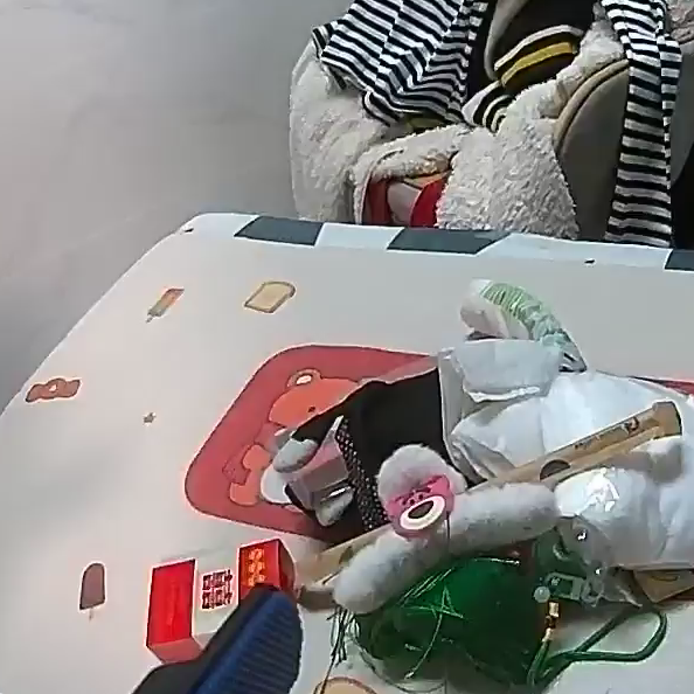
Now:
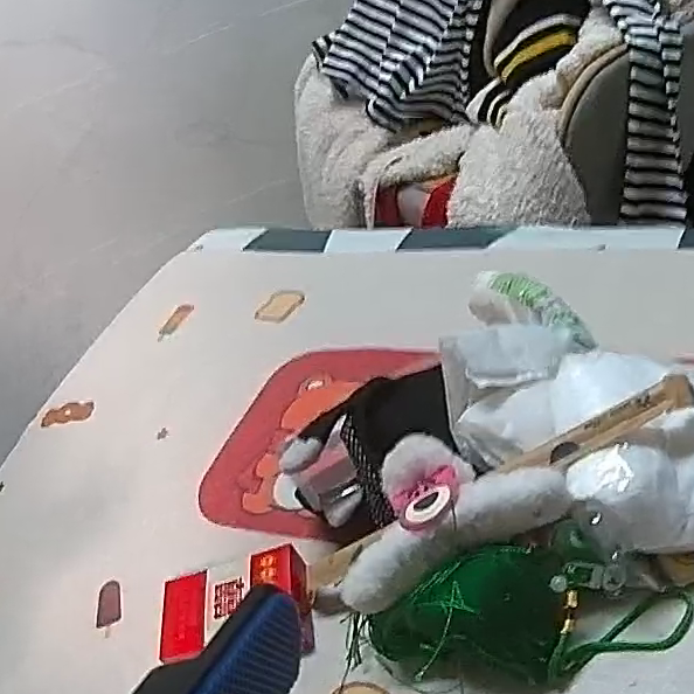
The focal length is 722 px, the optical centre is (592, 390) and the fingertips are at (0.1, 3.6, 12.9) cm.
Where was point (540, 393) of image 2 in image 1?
[532, 409]
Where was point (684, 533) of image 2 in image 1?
[663, 553]
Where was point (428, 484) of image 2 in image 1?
[423, 493]
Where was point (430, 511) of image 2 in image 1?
[425, 519]
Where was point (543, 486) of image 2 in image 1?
[535, 502]
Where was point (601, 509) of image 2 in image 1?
[587, 527]
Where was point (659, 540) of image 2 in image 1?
[639, 558]
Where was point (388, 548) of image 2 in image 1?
[383, 553]
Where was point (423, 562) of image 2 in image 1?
[415, 568]
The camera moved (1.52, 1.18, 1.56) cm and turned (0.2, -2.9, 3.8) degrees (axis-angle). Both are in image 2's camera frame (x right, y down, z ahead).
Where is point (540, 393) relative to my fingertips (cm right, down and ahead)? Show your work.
Same point in image 1: (532, 409)
Lens distortion: small
Without the rotation = (532, 409) rotated by (-0.2, 2.9, -3.8) degrees = (570, 414)
Parallax in x = 570 - 540 = 30 px
Pixels from centre = 570 - 592 = -22 px
Depth = (focal length · move right - pixels from centre · move ahead) / parallax = (722 · 1.52 - (-22) · 1.56) / 30 = (1097.44 - (-34.32)) / 30 = 1131.76 / 30 = 37.7 cm
Right of the camera = (x - centre x) · depth / focal length = (540 - 592) · 37.7 / 722 = -2.7 cm
Down from the camera = (y - centre y) · depth / focal length = (393 - 390) · 37.7 / 722 = 0.2 cm
From the fingertips = (right, down, depth) - fingertips = (-2.7, 0.2, 37.7) - (0.1, 3.6, 12.9) = (-2.8, -3.4, 24.8) cm
Is that point where the fingertips would close? no
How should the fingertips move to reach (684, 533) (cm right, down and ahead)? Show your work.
Same point in image 1: (663, 553)
Lens distortion: small
Without the rotation = (663, 553) rotated by (-0.2, 2.9, -3.8) degrees = (711, 550)
Parallax in x = 711 - 684 = 27 px
Pixels from centre = 711 - 592 = 119 px
Depth = (focal length · move right - pixels from centre · move ahead) / parallax = (722 · 1.52 - 119 · 1.56) / 27 = (1097.44 - 185.64) / 27 = 911.8 / 27 = 33.8 cm
Right of the camera = (x - centre x) · depth / focal length = (684 - 592) · 33.8 / 722 = 4.3 cm
Down from the camera = (y - centre y) · depth / focal length = (533 - 390) · 33.8 / 722 = 6.7 cm
From the fingertips = (right, down, depth) - fingertips = (4.3, 6.7, 33.8) - (0.1, 3.6, 12.9) = (4.2, 3.1, 20.9) cm
Is that point where the fingertips would close? no
